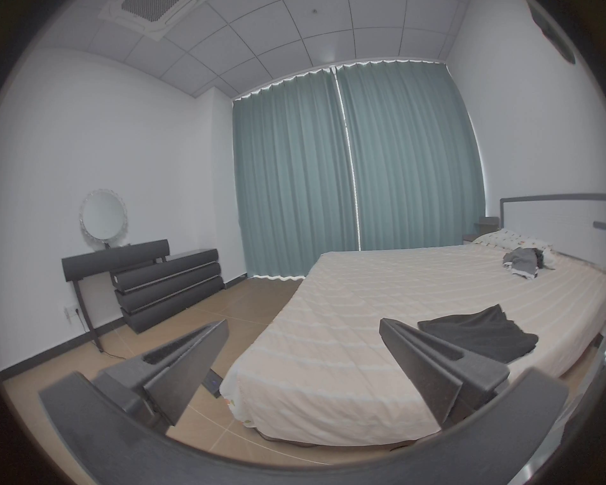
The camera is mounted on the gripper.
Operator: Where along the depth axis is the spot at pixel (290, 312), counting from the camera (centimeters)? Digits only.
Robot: 57.6
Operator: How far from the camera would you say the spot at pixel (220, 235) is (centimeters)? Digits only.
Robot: 198.3
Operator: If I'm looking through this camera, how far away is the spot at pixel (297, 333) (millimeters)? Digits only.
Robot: 457
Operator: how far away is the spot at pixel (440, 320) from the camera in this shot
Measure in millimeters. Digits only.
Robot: 371
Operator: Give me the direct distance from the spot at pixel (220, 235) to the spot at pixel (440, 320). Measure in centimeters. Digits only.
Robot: 220.3
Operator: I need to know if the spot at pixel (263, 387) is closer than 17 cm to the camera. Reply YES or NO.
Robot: NO
